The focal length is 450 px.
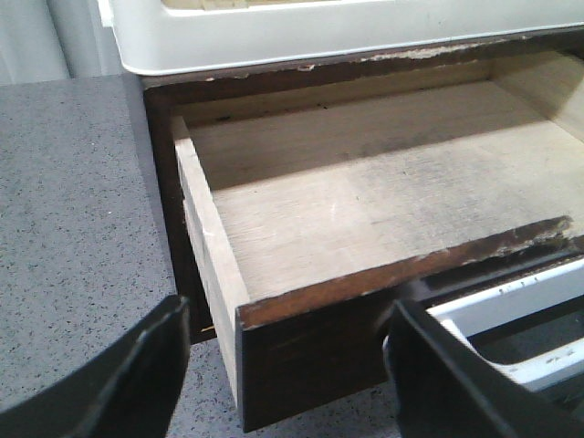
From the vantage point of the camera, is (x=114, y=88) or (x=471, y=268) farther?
(x=114, y=88)

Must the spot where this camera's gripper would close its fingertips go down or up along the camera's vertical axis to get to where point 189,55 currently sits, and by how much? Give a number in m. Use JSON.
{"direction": "up", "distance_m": 0.103}

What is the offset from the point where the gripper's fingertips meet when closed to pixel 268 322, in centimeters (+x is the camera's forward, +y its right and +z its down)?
(2.4, -0.7, 0.5)

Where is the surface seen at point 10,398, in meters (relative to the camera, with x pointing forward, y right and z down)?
(0.306, -0.190, 0.133)

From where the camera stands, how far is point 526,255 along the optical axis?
175mm

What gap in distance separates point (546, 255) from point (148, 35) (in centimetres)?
19.5

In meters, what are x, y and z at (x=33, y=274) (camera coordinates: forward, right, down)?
(0.388, -0.222, 0.063)

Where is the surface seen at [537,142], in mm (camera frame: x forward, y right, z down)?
(355, 192, -45)

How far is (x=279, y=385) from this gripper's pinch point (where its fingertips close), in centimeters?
6.2

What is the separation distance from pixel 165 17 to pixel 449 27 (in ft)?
0.533

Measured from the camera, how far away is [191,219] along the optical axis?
23.3cm

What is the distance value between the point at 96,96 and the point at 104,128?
0.093 metres

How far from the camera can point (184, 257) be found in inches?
11.09

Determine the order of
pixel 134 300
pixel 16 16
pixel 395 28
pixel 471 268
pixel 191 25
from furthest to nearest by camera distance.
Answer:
pixel 16 16 → pixel 134 300 → pixel 395 28 → pixel 191 25 → pixel 471 268

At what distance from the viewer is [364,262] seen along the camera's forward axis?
0.258m

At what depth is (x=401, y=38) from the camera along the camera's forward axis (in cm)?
25.9

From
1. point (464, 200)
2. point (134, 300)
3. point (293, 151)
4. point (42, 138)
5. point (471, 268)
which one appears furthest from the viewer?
point (42, 138)

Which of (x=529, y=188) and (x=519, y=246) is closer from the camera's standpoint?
(x=519, y=246)

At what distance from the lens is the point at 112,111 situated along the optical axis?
60.7cm

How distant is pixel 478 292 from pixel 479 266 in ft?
0.051

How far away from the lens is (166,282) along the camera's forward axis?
15.27 inches

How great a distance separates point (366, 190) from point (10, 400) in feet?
0.912

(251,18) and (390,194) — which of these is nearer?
(251,18)

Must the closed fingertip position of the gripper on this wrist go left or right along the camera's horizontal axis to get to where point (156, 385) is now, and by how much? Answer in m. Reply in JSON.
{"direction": "left", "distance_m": 0.025}

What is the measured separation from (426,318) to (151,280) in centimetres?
32.8

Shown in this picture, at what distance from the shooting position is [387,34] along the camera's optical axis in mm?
253

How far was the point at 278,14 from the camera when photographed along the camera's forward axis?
0.731ft
